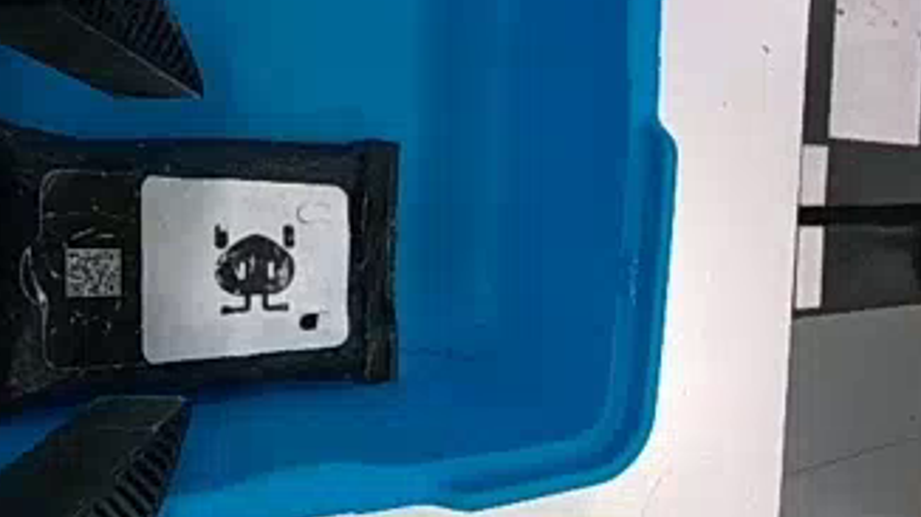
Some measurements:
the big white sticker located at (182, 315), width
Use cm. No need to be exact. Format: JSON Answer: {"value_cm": 6}
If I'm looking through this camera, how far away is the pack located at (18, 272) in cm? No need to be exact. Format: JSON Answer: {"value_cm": 17}
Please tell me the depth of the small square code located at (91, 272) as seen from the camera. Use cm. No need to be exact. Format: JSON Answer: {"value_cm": 17}
